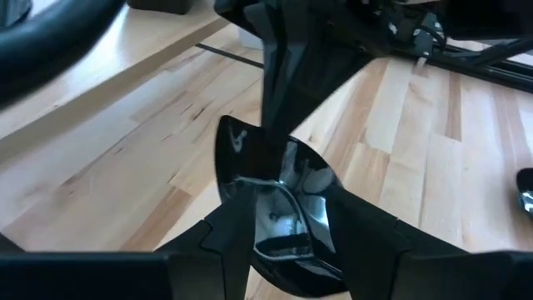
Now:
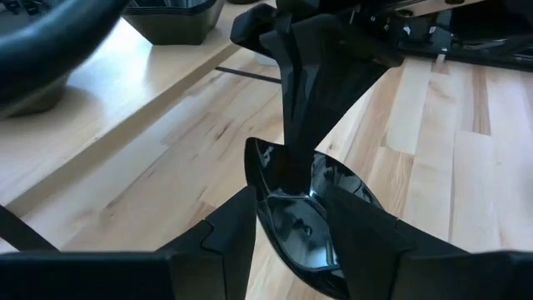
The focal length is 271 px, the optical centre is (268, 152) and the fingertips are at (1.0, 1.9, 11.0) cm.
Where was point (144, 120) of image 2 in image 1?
[114, 92]
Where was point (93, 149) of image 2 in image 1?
[52, 118]
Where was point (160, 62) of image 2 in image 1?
[138, 28]
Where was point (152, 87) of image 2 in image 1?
[127, 56]
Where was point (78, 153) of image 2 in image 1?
[33, 121]
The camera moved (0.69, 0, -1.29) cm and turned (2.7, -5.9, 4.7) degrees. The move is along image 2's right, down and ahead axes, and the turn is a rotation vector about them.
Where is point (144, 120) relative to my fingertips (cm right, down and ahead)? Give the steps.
In image 1: (114, 92)
Lens distortion: small
Corrected for the turn = (114, 92) rotated by (-2.7, 5.9, -4.7) degrees = (146, 119)
Disparity in x = 146 - 144 = 2 px, too small to triangulate
Estimated depth ≈ 19.8 cm
Right of the camera = (x - centre x) * depth / focal length = (144 - 268) * 19.8 / 271 = -9.1 cm
Down from the camera = (y - centre y) * depth / focal length = (120 - 152) * 19.8 / 271 = -2.3 cm
Offset = (right, down, depth) - fingertips = (-9.1, -2.3, 19.8) - (1.0, 1.9, 11.0) = (-10.1, -4.2, 8.8) cm
Between the fingers? no
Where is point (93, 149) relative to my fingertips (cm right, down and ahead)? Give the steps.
In image 1: (52, 118)
Lens distortion: small
Corrected for the turn = (52, 118) rotated by (-2.7, 5.9, -4.7) degrees = (94, 148)
Disparity in x = 94 - 93 = 1 px, too small to triangulate
Estimated depth ≈ 17.0 cm
Right of the camera = (x - centre x) * depth / focal length = (93 - 268) * 17.0 / 271 = -11.0 cm
Down from the camera = (y - centre y) * depth / focal length = (149 - 152) * 17.0 / 271 = -0.2 cm
Offset = (right, down, depth) - fingertips = (-11.0, -0.2, 17.0) - (1.0, 1.9, 11.0) = (-12.0, -2.1, 6.0) cm
Between the fingers? no
